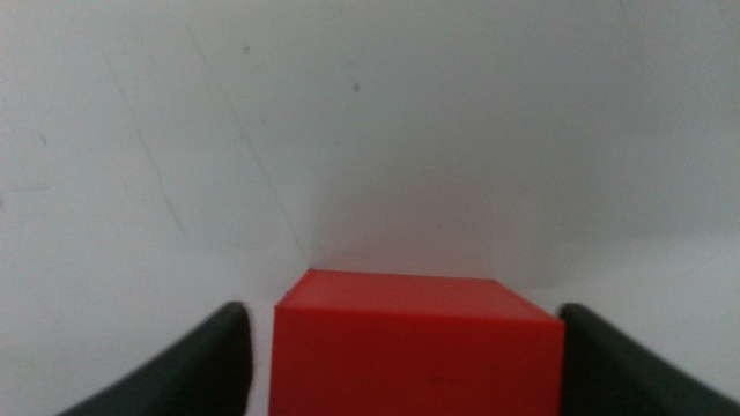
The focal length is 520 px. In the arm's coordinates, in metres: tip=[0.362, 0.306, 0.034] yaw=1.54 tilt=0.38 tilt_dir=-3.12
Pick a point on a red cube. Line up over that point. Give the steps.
Red cube: at (399, 346)
Spot straight below the gripper: (399, 346)
Offset right in the image ~ -0.001 m
Offset up in the image ~ 0.007 m
Image right, in the arm's axes = (cos(yaw), sin(yaw)) = (cos(1.54), sin(1.54)) = (0.031, 1.000)
Image up, in the arm's axes = (-sin(yaw), cos(yaw)) = (-1.000, 0.031)
Move = offset right * image right + offset up * image up = -0.001 * (0.031, 1.000) + 0.007 * (-1.000, 0.031) = (-0.007, -0.001) m
Goal = tip + move = (0.362, 0.306) + (-0.007, -0.001) = (0.355, 0.305) m
Length of the move = sqrt((-0.007)**2 + (-0.001)**2) = 0.007 m
Already lined up (within 0.02 m)? 0.007 < 0.02, so yes
